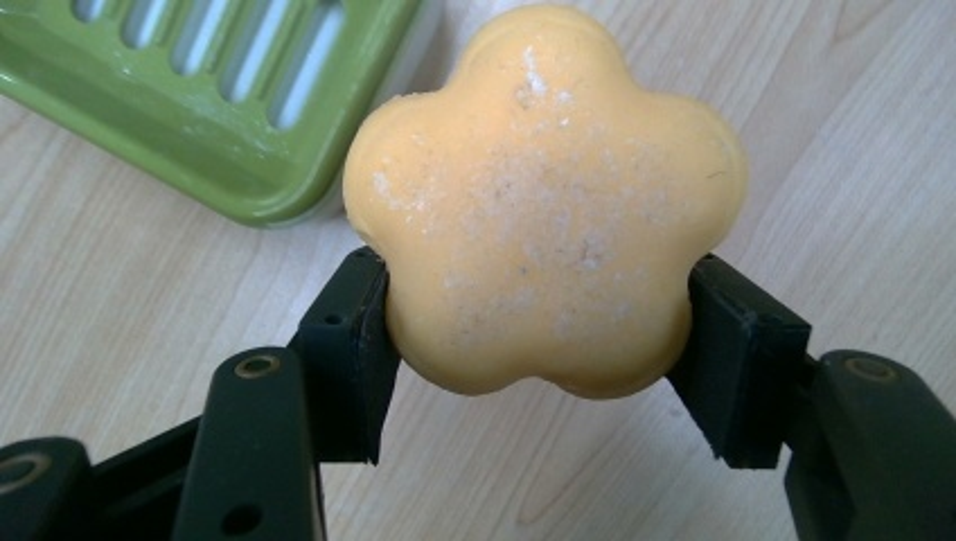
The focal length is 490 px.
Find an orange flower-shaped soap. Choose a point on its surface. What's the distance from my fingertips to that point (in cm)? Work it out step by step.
Where the fingertips would meet: at (521, 279), depth: about 11.2 cm
Orange flower-shaped soap: at (546, 181), depth: about 6.5 cm
Ahead = object depth - fingertip depth = 6.5 - 11.2 = -4.7 cm
Right of the fingertips: about -0.1 cm
Down from the fingertips: about -1.4 cm
Distance = sqrt(ahead^2 + right^2 + down^2) = sqrt((-4.7)^2 + (-0.1)^2 + (-1.4)^2) = 4.9 cm
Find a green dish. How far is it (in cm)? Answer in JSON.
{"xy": [170, 77], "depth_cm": 14.5}
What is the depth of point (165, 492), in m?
0.062
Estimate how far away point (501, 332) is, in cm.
6.9
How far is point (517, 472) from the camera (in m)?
0.171
